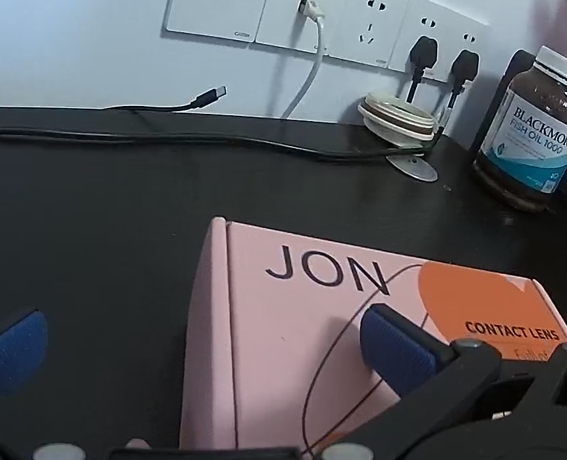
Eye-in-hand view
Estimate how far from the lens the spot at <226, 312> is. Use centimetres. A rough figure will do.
Around 14 centimeters.
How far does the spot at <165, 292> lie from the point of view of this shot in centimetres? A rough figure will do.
Estimated at 23 centimeters.
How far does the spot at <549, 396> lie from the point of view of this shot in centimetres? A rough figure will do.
Looks like 8 centimeters.
